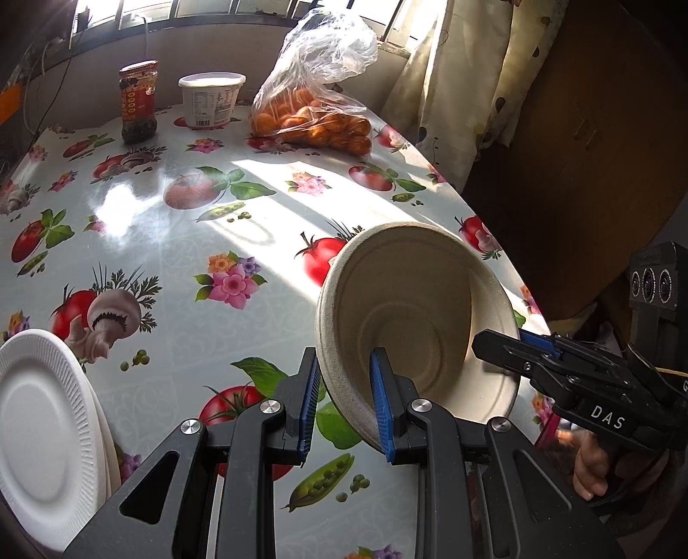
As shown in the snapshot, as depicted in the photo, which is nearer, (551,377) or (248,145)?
(551,377)

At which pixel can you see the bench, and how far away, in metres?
(181,267), 0.194 metres

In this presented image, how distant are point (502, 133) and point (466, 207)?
0.71 meters

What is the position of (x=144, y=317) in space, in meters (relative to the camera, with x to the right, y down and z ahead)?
(-0.151, 0.022, 0.159)

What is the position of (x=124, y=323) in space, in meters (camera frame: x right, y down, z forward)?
(-0.166, 0.027, 0.150)

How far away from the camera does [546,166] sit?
66.7 cm

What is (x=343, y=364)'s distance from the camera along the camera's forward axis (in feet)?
0.33

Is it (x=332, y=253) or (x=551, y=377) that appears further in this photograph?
(x=332, y=253)

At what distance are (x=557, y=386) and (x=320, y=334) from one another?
11.7cm

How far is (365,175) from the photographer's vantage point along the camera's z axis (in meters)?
0.37

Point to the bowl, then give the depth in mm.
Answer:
(413, 318), 172 mm

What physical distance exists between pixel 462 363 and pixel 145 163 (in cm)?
42.4

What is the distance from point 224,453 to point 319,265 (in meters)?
0.19

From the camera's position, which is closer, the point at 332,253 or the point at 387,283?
the point at 387,283

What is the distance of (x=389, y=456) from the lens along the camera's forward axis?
6.7cm

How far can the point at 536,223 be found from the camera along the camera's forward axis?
774 mm

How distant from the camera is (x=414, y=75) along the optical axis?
1.756ft

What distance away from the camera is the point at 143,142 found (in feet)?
0.93

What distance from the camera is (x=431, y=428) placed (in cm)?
6.7
